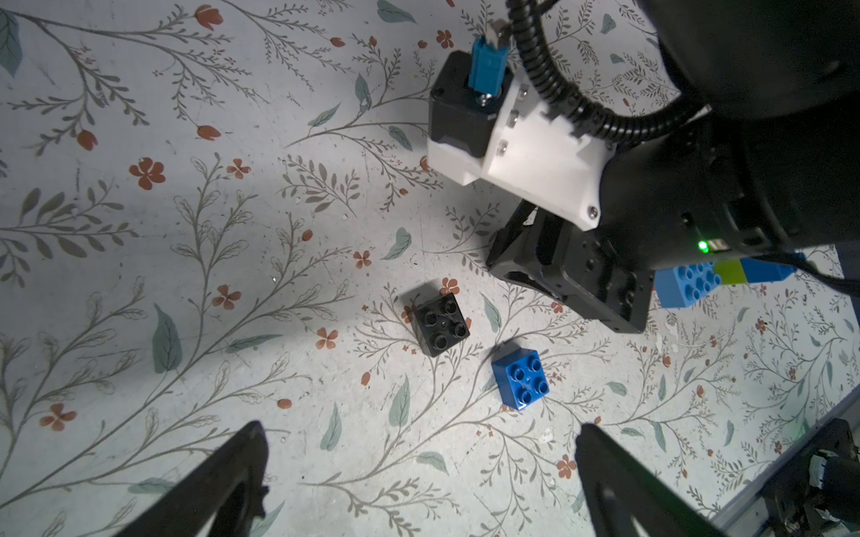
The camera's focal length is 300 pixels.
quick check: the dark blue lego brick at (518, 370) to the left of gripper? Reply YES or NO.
NO.
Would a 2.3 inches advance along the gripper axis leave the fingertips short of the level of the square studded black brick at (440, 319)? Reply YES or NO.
YES.
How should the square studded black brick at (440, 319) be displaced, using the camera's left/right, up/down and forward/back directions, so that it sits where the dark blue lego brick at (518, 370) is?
Right 2.2 inches, down 1.4 inches, forward 0.6 inches.
